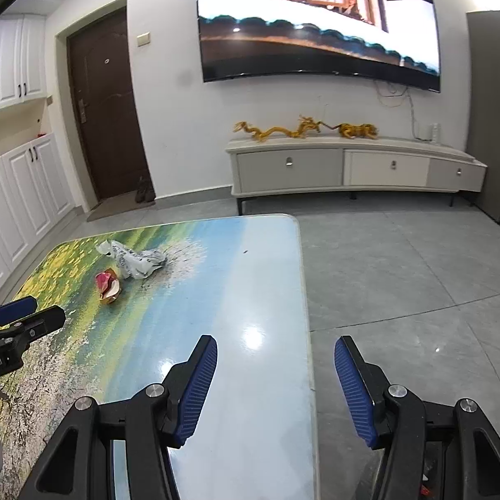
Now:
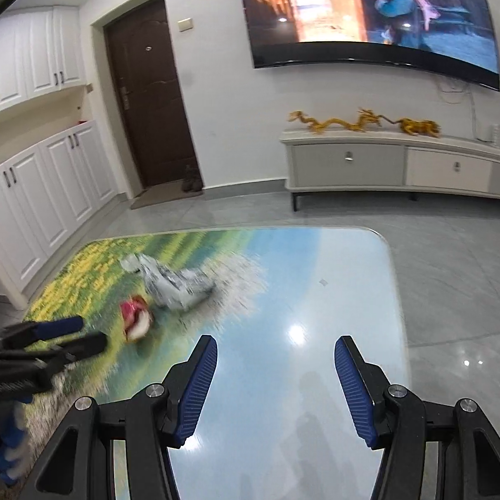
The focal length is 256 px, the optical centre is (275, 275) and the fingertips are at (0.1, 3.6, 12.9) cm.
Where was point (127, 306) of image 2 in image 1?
[102, 276]
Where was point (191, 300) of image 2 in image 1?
[150, 269]
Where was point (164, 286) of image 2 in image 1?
[130, 259]
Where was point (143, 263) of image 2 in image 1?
[114, 245]
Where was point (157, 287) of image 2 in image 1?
[125, 261]
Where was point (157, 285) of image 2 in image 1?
[125, 259]
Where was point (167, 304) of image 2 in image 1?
[132, 274]
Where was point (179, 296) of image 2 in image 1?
[141, 265]
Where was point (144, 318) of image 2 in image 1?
[115, 285]
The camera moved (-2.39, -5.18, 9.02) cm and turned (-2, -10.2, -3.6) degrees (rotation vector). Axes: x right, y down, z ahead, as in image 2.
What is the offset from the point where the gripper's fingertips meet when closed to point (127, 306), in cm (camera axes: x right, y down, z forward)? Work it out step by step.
Match in image 1: (102, 276)
Lens distortion: too large to triangulate
Estimated depth ≈ 22.5 cm
Right of the camera ≈ -14.9 cm
Down from the camera ≈ 3.0 cm
Offset = (right, down, depth) - fingertips = (-14.9, 3.0, 22.5) - (0.1, 3.6, 12.9) = (-15.0, -0.6, 9.6) cm
Would closing now pinch that exact spot? no
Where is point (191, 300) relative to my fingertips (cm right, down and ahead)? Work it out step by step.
Match in image 1: (150, 269)
Lens distortion: too large to triangulate
Estimated depth ≈ 22.9 cm
Right of the camera ≈ -7.8 cm
Down from the camera ≈ 2.3 cm
Offset = (right, down, depth) - fingertips = (-7.8, 2.3, 22.9) - (0.1, 3.6, 12.9) = (-7.9, -1.3, 10.0) cm
Would closing now pinch that exact spot? no
